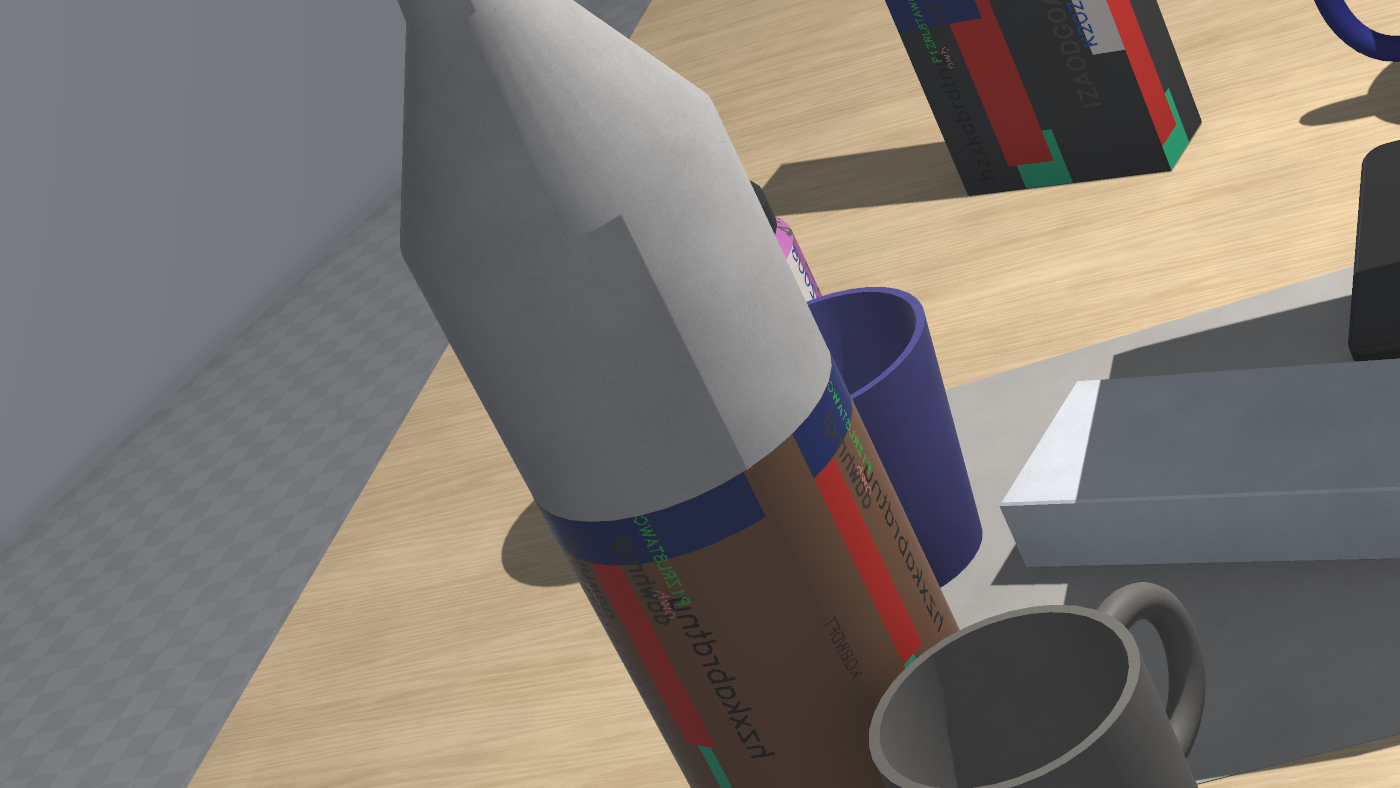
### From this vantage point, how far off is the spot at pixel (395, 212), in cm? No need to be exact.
367

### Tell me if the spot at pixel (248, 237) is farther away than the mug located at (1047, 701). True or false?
true

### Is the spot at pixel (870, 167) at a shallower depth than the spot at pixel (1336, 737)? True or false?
false

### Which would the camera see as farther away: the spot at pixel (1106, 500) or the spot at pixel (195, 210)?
spot at pixel (195, 210)

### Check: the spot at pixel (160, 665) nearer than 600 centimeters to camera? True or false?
true

